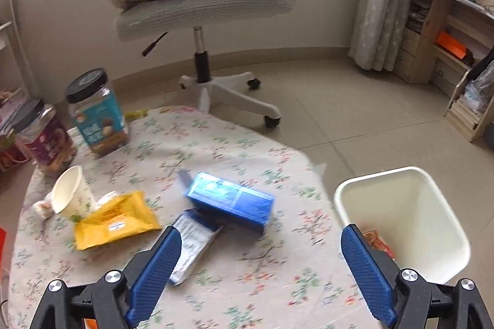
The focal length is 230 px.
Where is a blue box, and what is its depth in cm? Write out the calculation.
Position in the image: (230, 200)
Endpoints: (224, 214), (236, 183)
Size in the image = √((236 - 224)² + (214 - 183)²) = 33 px
True size ≈ 4.1 cm
Distance from the camera = focal length · true size / size in the image = 230 · 4.1 / 33 = 28.6 cm
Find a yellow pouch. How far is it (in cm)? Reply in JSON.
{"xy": [115, 220], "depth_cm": 27.5}
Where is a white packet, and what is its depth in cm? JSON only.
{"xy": [191, 250], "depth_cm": 26.2}
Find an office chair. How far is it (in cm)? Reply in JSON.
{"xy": [202, 4], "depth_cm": 37.6}
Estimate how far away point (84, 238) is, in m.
0.232
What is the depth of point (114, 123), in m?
0.365
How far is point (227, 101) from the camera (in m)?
0.805
